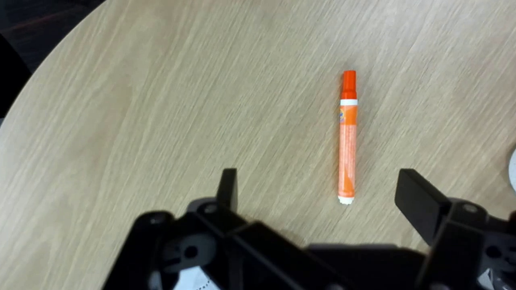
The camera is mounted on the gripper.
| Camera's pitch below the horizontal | 81° |
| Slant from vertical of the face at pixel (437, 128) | 90° |
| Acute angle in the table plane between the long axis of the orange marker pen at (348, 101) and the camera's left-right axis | 90° |
